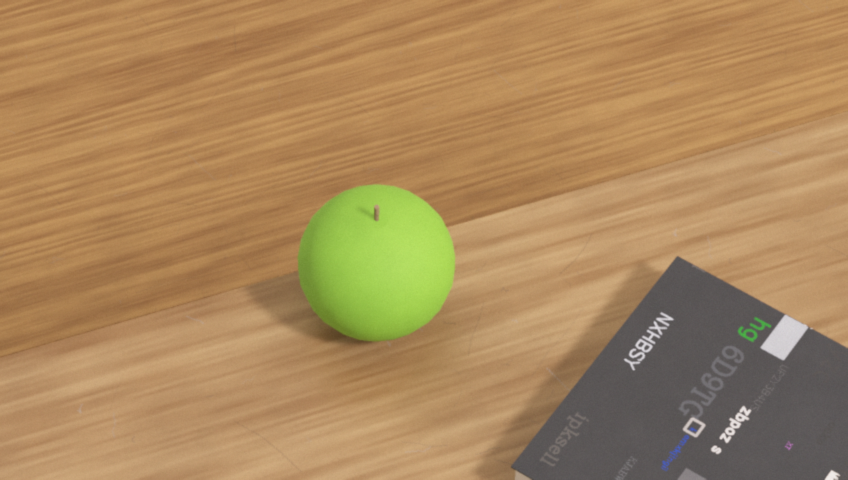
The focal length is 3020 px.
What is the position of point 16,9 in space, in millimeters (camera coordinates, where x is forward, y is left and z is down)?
(2872, 387, -219)

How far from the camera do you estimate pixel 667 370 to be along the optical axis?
1487 millimetres

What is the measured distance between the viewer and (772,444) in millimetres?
1462

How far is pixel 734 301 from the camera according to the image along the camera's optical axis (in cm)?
151.2

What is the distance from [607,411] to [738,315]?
89mm

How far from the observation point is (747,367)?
4.883ft

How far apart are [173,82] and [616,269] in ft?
4.322

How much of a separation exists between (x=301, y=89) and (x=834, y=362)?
1380 mm

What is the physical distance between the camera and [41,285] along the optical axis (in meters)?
2.680

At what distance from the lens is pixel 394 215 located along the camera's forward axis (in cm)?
148.6

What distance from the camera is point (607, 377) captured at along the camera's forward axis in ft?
4.868

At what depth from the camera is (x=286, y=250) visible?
2.708 metres

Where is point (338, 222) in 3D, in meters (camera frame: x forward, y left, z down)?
(1.486, 0.042, -0.009)

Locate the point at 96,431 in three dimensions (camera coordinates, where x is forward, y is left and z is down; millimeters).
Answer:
(1493, 162, 95)

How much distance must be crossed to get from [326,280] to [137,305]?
120.5 cm

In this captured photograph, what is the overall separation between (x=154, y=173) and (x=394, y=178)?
0.219 metres

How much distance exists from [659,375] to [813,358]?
0.254 ft

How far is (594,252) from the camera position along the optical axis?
1.564 metres
